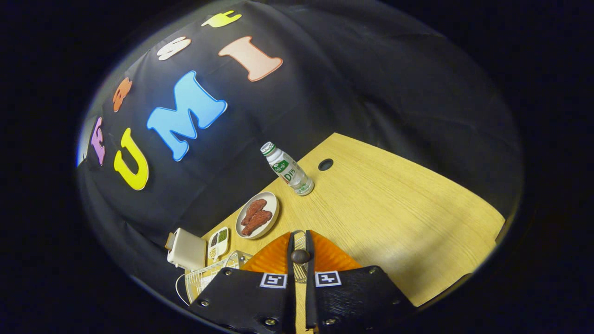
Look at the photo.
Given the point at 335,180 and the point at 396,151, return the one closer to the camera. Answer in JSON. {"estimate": "point at 335,180"}
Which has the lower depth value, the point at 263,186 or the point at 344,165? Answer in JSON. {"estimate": "point at 344,165"}
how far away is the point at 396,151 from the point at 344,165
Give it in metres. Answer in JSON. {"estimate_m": 0.401}
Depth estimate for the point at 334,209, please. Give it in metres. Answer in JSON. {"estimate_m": 0.328}
